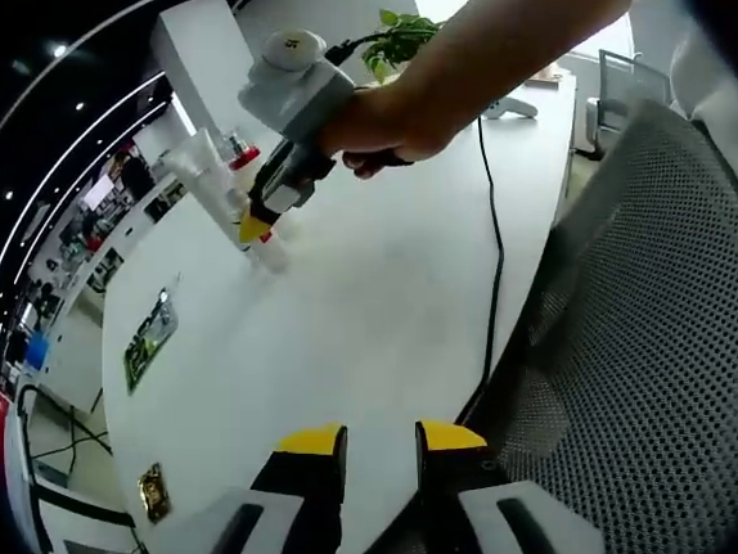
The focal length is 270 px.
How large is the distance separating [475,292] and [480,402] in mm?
92

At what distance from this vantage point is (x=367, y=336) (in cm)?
21.6

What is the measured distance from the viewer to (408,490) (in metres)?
0.13

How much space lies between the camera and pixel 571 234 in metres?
0.20

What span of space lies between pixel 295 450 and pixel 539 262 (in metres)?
0.23

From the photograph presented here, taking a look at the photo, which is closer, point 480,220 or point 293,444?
point 293,444

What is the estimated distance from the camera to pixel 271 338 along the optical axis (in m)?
0.25

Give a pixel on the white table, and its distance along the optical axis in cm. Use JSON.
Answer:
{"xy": [378, 310], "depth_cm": 23.0}

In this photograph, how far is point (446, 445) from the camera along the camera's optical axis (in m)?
0.08

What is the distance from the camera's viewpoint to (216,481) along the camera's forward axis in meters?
0.16

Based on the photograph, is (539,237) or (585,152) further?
(585,152)

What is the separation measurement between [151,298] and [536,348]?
609 millimetres

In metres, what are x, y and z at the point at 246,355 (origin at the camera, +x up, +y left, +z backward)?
(-0.075, 0.122, -0.242)

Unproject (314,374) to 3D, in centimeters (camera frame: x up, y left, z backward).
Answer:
(-7.8, 4.5, -20.7)

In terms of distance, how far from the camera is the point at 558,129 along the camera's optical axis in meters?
0.39

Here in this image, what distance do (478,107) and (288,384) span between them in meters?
0.27

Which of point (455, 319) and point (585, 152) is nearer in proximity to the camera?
point (455, 319)

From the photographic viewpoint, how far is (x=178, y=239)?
1.803 ft
